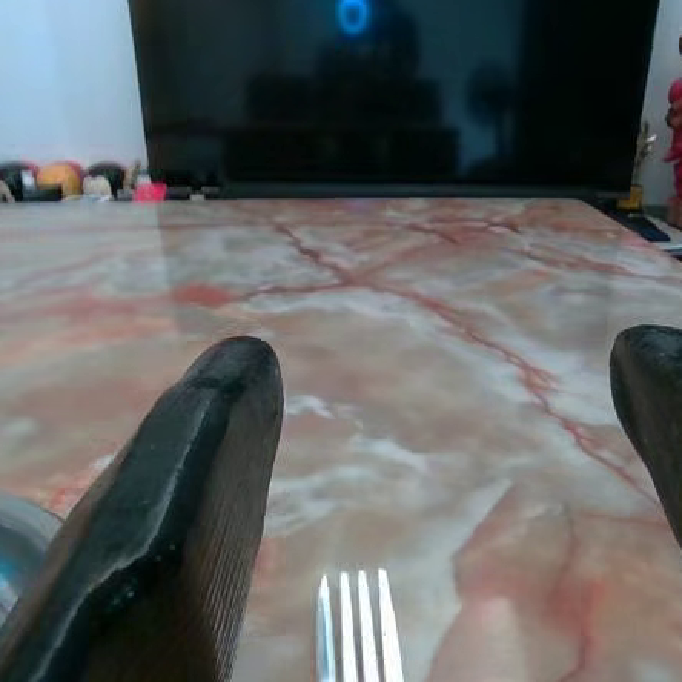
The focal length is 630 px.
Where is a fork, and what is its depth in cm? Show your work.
Position in the image: (366, 644)
Edge pixels: (317, 626), (397, 626)
Apparent size = 397 - 317 = 80 px
Physical size: about 2.5 cm
Depth = focal length * physical size / apparent size = 630 * 2.5 / 80 = 19.7 cm
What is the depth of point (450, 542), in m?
0.23
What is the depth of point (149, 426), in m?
0.07
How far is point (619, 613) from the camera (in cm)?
20.3
